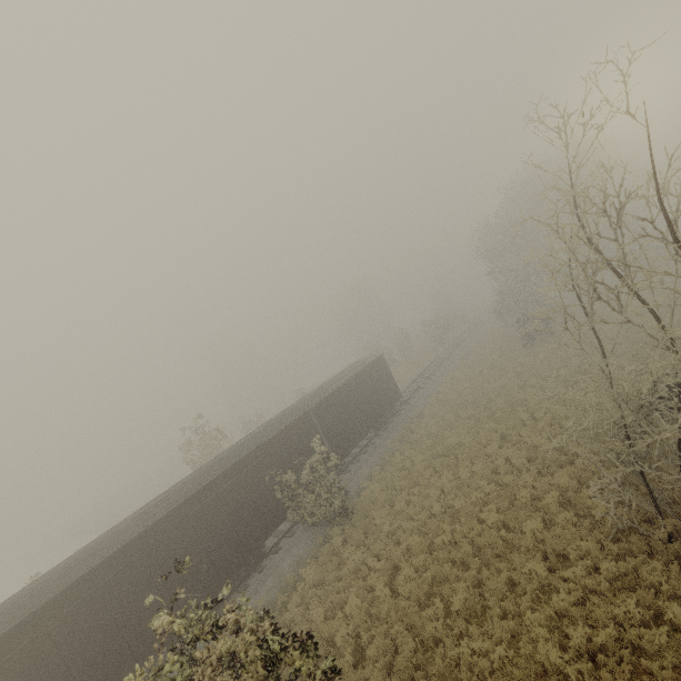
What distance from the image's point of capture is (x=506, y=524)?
41.4 feet

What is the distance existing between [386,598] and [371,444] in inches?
497

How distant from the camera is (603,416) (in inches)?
332

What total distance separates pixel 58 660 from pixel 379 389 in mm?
19528

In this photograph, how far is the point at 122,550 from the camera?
11811 mm

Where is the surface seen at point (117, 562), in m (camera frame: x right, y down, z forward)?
(-7.26, 7.26, 11.64)

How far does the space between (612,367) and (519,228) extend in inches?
716

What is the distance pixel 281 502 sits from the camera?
1676cm

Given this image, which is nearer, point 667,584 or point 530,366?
point 667,584

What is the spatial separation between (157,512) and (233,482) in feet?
10.0

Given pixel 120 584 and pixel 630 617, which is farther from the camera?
pixel 120 584

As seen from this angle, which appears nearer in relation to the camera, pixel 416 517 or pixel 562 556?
pixel 562 556

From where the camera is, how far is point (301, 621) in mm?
12216

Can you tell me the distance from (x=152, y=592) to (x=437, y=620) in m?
9.34

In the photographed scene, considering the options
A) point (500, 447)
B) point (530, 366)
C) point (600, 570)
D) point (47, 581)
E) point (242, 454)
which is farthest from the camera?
point (530, 366)

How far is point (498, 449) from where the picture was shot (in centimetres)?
1629

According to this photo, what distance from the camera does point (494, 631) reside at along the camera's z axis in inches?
352

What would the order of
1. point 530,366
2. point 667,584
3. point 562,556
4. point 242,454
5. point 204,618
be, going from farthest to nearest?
point 530,366, point 242,454, point 562,556, point 667,584, point 204,618

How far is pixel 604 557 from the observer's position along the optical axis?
9542 mm

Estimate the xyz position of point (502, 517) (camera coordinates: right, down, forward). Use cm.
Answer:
(582, 635, 1264)

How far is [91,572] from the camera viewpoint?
1107 centimetres
